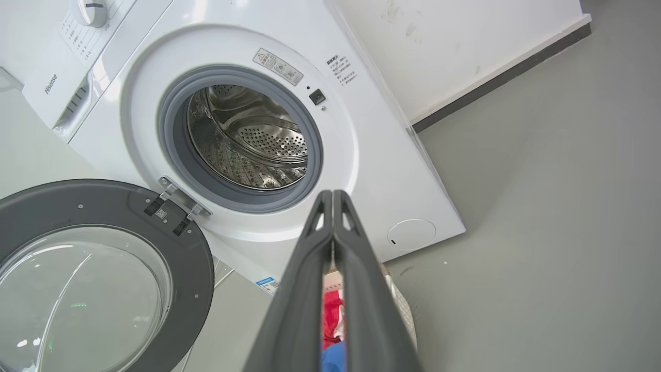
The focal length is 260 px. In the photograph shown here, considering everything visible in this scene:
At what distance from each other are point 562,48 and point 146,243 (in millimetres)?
1397

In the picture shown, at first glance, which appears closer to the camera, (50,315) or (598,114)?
(50,315)

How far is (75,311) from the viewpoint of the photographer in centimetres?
46.6

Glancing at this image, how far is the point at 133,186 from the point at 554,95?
1160 millimetres

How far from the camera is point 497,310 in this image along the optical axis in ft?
1.576

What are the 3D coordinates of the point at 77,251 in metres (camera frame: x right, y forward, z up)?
(-0.470, 0.460, -0.130)

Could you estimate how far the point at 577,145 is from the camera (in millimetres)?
602

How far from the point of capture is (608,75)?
2.205 ft

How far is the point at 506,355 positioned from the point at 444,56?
2.995 ft

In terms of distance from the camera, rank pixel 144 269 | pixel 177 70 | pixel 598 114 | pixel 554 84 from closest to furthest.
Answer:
pixel 177 70, pixel 144 269, pixel 598 114, pixel 554 84

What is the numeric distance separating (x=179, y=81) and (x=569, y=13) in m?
1.195

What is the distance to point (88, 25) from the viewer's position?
1.285 feet

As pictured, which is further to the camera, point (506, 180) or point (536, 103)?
point (536, 103)

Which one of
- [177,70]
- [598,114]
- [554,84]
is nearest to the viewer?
[177,70]

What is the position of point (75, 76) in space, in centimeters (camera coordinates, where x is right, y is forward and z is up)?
(-46.0, 44.3, 19.3)

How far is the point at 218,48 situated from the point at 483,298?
2.227 feet

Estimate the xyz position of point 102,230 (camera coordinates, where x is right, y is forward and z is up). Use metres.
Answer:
(-0.447, 0.493, -0.094)

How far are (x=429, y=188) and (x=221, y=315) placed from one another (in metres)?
1.004

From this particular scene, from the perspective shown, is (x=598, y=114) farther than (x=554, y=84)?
No

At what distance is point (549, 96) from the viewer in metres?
0.766

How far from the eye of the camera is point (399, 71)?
0.967 m

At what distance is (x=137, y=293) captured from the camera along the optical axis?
0.518 m

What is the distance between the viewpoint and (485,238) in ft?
1.951
